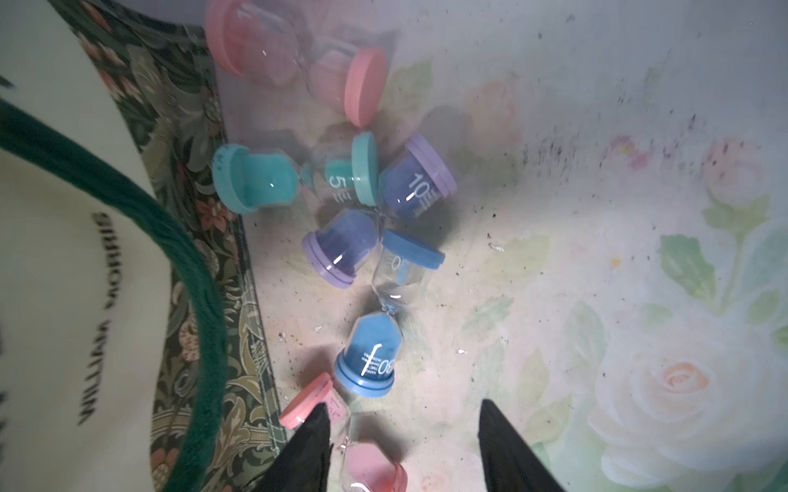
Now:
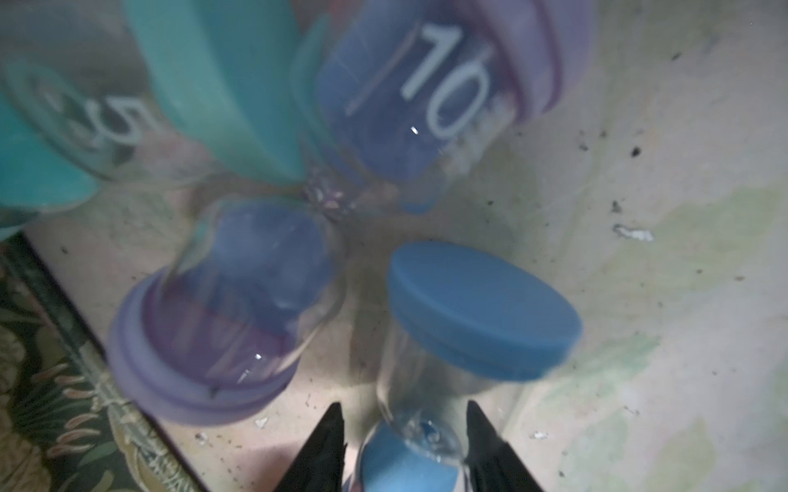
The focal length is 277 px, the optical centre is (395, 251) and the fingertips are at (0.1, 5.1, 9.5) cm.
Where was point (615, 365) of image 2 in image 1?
[494, 311]
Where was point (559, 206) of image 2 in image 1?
[467, 232]
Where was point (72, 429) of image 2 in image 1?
[225, 315]
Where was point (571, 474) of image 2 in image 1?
[477, 380]
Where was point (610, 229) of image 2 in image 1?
[487, 244]
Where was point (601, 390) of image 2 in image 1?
[489, 325]
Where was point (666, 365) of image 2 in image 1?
[517, 314]
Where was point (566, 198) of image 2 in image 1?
[469, 229]
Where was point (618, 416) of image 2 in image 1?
[498, 342]
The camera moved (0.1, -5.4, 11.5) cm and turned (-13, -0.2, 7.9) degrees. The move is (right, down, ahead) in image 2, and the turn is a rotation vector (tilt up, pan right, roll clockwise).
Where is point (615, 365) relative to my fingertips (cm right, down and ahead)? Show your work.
In image 1: (494, 311)
Lens distortion: small
With the camera's turn undone = (494, 311) rotated by (13, 0.2, -7.9) degrees = (496, 234)
Shift in y = 234 - 365 = -131 px
Pixels from centre = 234 - 251 = -17 px
Depth = (focal length · move down - pixels from centre · move ahead) / shift = (277 · (-5.4) - (-17) · 11.5) / (-131) = (-1495.8 - (-195.5)) / (-131) = -1300.3 / (-131) = 9.9 cm
Right of the camera ≈ 7.9 cm
Down from the camera ≈ 3.8 cm
Offset = (right, down, depth) - fingertips = (7.9, 3.8, 9.9) - (0.1, 5.1, 9.5) = (7.8, -1.3, 0.4) cm
Between the fingers? no
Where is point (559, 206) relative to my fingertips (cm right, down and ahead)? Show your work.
In image 1: (467, 232)
Lens distortion: small
With the camera's turn undone = (467, 232) rotated by (13, 0.2, -7.9) degrees = (464, 156)
Shift in x = 464 - 559 = -95 px
Pixels from centre = 464 - 395 = 69 px
Depth = (focal length · move right - pixels from centre · move ahead) / shift = (277 · 0.1 - 69 · 11.5) / (-95) = (27.7 - 793.5) / (-95) = -765.8 / (-95) = 8.1 cm
Right of the camera = (x - centre x) · depth / focal length = (559 - 395) · 8.1 / 277 = 4.8 cm
Down from the camera = (y - centre y) · depth / focal length = (206 - 251) · 8.1 / 277 = -1.3 cm
Offset = (right, down, depth) - fingertips = (4.8, -1.3, 8.1) - (0.1, 5.1, 9.5) = (4.7, -6.4, -1.4) cm
Between the fingers? no
